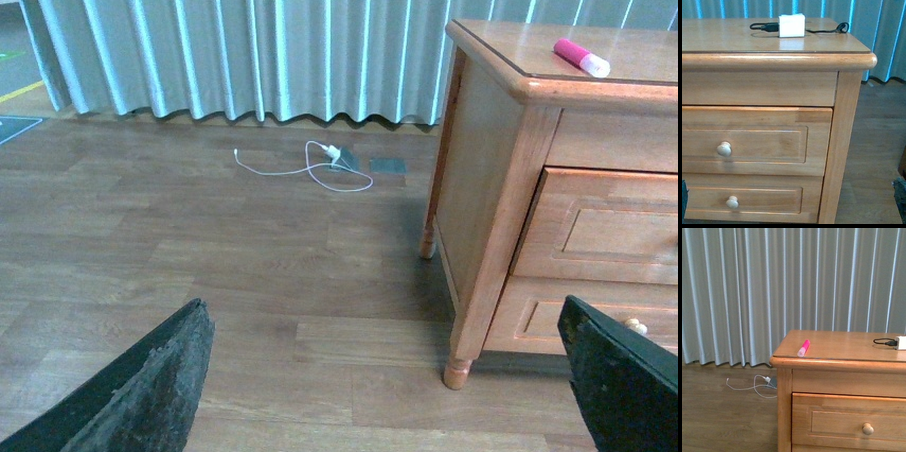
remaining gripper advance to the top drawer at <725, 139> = 312 millimeters
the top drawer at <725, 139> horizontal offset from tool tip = 82 millimeters left
